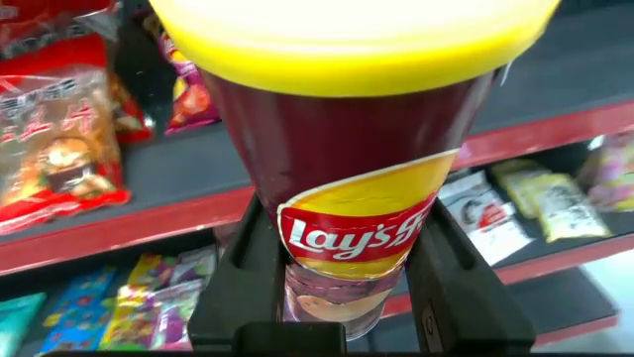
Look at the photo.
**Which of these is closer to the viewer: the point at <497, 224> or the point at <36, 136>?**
the point at <36, 136>

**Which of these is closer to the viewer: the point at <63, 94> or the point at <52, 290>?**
the point at <63, 94>

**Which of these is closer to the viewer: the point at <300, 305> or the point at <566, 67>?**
the point at <300, 305>

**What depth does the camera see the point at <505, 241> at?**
approx. 73 cm

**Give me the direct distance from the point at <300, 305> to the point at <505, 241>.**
approx. 76 cm

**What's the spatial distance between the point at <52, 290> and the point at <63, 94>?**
approx. 62 cm

